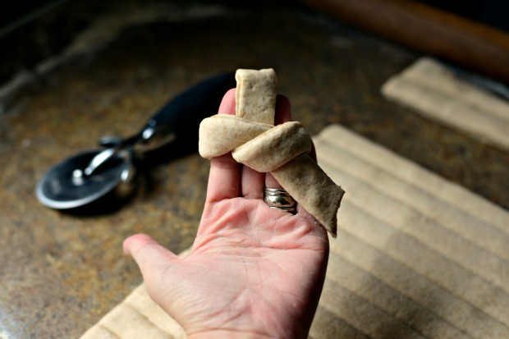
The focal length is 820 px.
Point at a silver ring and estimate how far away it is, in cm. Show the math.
Location: (279, 199)
Edge pixels: (263, 191), (295, 208)
Span in pixels = sqrt((295 - 263)^2 + (208 - 191)^2) = 36 px
True span: about 2.1 cm
Depth = focal length * true span / span in pixels = 820 * 2.1 / 36 = 47.8 cm
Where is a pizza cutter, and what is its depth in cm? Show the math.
Location: (132, 150)
Edge pixels: (45, 204), (234, 86)
Span in pixels = sqrt((234 - 45)^2 + (204 - 86)^2) = 223 px
True span: about 17.1 cm
Depth = focal length * true span / span in pixels = 820 * 17.1 / 223 = 62.9 cm
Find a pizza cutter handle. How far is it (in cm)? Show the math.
Location: (185, 115)
Edge pixels: (138, 152), (234, 73)
Span in pixels = sqrt((234 - 138)^2 + (152 - 73)^2) = 124 px
True span: about 9.6 cm
Depth = focal length * true span / span in pixels = 820 * 9.6 / 124 = 63.5 cm
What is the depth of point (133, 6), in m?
0.852
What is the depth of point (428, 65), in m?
0.755
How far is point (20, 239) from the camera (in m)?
0.590
